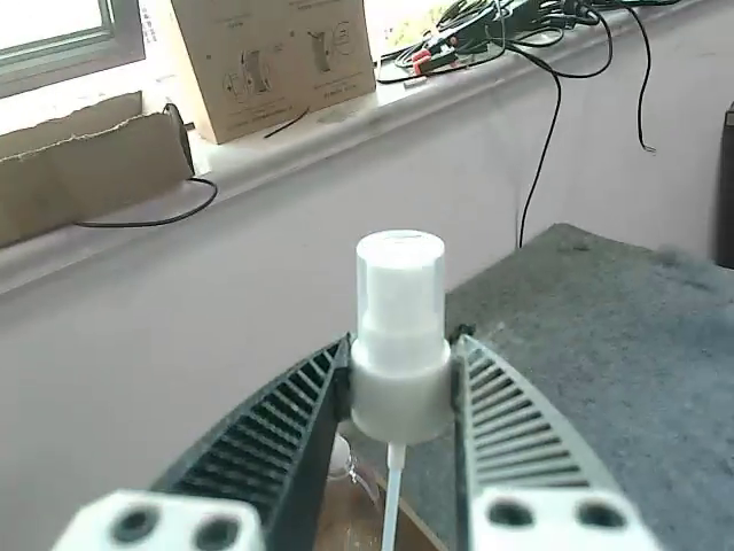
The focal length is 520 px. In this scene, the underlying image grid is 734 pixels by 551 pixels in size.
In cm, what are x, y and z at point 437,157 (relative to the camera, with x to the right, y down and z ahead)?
(8.3, -13.5, 59.9)

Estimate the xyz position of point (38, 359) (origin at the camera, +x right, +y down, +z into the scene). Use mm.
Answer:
(-254, 66, 403)

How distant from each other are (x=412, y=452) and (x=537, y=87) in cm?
48.4

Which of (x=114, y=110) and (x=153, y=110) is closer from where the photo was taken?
(x=153, y=110)

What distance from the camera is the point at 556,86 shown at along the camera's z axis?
690 millimetres

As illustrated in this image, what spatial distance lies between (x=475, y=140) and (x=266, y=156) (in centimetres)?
29.0

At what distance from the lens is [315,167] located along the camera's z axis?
0.504m

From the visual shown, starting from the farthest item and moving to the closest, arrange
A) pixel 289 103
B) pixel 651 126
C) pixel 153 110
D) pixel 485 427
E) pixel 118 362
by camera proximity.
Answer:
pixel 651 126 → pixel 289 103 → pixel 118 362 → pixel 153 110 → pixel 485 427

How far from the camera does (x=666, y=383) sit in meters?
0.474

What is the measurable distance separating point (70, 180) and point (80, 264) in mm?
79

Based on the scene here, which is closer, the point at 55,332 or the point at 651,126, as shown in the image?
the point at 55,332

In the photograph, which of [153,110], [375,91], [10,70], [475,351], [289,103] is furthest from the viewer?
[10,70]

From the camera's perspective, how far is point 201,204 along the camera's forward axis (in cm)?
40.5

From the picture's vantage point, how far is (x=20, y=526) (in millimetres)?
427

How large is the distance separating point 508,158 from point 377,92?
0.215 metres

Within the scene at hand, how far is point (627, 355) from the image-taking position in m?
0.515

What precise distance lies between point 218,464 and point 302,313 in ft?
1.499

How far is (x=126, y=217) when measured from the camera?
380mm

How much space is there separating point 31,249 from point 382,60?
507 mm

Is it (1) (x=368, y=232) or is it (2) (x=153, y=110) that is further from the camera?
(1) (x=368, y=232)

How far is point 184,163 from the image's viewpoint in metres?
0.383

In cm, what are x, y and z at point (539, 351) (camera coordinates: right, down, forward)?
(18.2, 8.1, 54.5)

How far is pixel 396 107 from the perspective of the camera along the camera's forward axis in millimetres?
524
